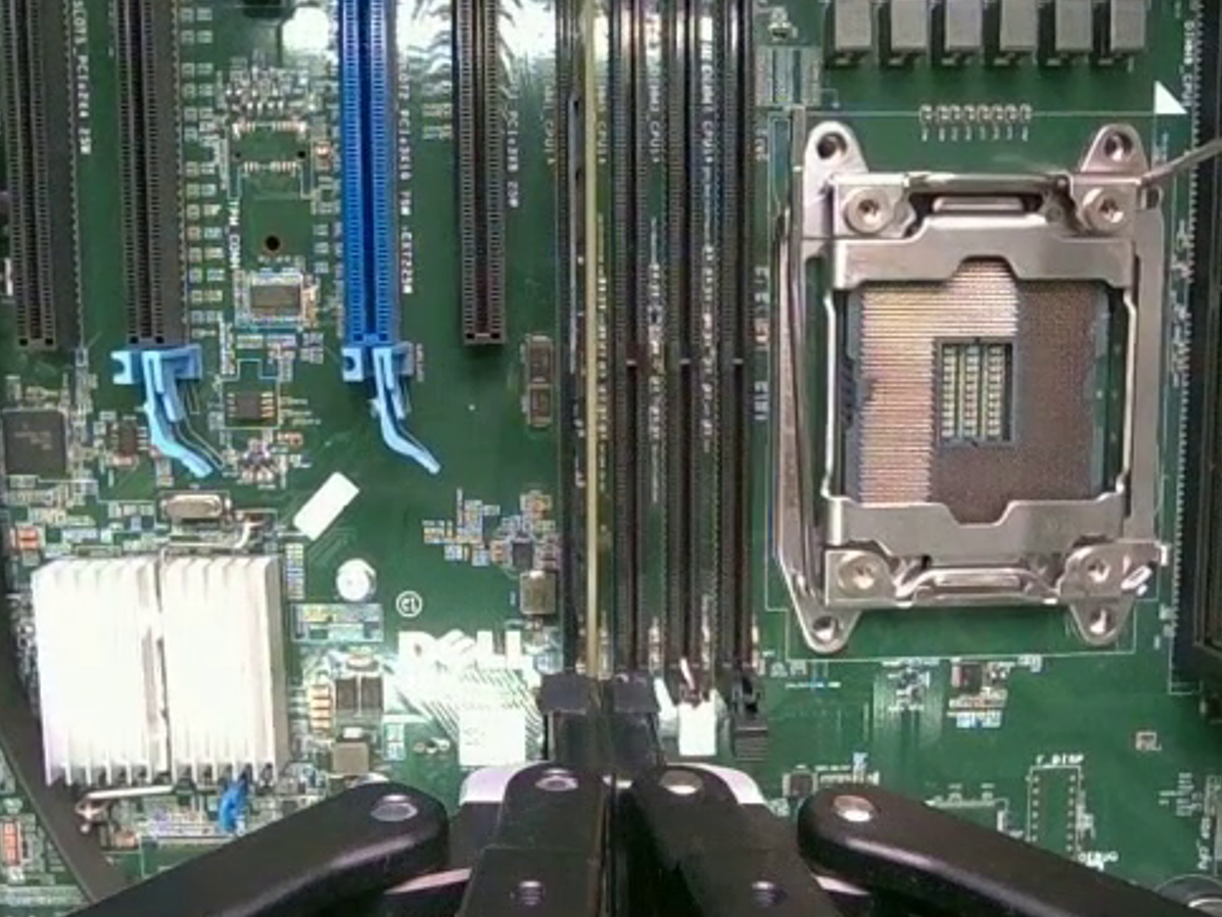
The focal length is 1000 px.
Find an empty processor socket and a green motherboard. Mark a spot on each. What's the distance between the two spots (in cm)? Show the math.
Empty processor socket: at (975, 385), depth ≈ 19.4 cm
Green motherboard: at (268, 160), depth ≈ 19.0 cm
Difference across the image ≈ 14.4 cm
Depth difference = 19.4 - 19.0 = 0.4 cm
Straight-line distance = sqrt(difference across the image^2 + depth difference^2) = sqrt(14.4^2 + 0.4^2) = 14.4 cm
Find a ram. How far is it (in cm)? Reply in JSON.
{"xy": [592, 284], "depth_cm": 16.6}
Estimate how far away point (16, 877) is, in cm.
20.0
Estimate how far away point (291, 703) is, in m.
0.197
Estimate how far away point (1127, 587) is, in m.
0.195
